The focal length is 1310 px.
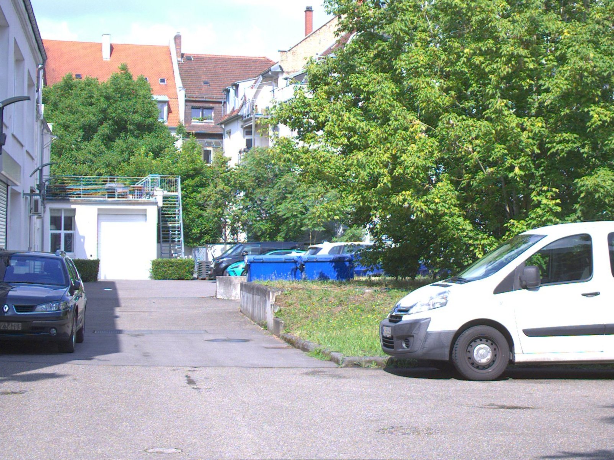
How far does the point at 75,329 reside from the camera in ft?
60.5

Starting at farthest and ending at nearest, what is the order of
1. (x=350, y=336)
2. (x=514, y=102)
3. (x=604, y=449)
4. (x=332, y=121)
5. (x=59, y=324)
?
(x=332, y=121) > (x=514, y=102) > (x=350, y=336) > (x=59, y=324) > (x=604, y=449)

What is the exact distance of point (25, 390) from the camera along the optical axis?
13.7 meters

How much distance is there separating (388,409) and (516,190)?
43.9 feet

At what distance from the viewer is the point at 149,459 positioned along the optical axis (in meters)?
8.75

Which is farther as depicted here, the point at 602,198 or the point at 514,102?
the point at 514,102

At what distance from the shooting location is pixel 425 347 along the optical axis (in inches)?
620

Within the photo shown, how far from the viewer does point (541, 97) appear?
23.8 meters

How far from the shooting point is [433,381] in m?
14.8

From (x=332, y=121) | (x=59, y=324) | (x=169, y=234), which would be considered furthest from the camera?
(x=169, y=234)

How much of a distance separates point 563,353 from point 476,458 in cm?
729

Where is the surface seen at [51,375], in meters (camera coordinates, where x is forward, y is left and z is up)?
(15.28, 2.97, -1.68)

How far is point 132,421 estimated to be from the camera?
11.0 meters

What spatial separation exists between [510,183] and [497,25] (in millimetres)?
4096

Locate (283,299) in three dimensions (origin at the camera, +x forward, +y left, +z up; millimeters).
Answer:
(25260, 462, -1337)

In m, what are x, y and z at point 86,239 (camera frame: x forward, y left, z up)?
(66.62, 11.14, -0.49)

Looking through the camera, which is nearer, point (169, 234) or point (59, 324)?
point (59, 324)

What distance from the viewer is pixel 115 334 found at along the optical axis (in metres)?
24.7

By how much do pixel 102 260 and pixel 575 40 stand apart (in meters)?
45.8

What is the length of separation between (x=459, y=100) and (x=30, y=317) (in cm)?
1165

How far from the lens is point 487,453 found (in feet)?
29.5

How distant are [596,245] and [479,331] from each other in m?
1.77

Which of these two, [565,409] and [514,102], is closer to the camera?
[565,409]
